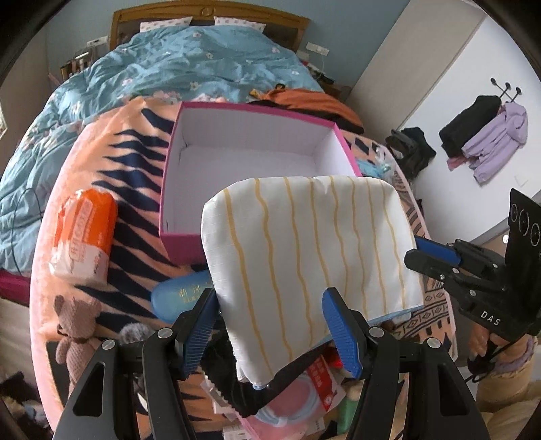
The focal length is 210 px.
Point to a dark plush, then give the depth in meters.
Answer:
(132,333), 0.180 meters

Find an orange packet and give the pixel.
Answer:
[81, 237]

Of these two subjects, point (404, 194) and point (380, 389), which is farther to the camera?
point (404, 194)

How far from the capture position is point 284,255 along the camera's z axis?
0.13 m

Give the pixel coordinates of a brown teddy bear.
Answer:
(74,325)

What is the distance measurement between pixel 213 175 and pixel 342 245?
0.28m

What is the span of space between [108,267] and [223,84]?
802 mm

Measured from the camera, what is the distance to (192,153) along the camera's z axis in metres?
0.35

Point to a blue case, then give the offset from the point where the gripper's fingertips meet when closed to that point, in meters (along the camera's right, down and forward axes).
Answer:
[183, 294], offset (-0.104, 0.032, 0.094)

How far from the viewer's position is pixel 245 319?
0.11 meters

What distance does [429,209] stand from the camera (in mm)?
1312

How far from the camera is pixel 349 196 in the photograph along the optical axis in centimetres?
15.0

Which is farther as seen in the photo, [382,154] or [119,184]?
[382,154]

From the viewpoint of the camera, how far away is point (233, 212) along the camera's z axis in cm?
11.3

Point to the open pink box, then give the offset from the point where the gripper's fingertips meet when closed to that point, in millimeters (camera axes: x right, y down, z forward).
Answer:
(257, 108), offset (-24, -255, 173)

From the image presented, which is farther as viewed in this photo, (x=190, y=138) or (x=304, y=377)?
(x=190, y=138)

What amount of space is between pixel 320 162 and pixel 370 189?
11.00 inches

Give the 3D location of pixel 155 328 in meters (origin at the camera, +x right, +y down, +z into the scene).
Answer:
(-0.154, 0.119, 0.227)

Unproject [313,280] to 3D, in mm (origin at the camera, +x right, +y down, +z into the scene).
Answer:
(28, 28, 136)

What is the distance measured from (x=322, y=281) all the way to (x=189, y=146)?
355 millimetres

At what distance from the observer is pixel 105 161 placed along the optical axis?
0.952ft

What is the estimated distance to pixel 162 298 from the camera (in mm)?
217
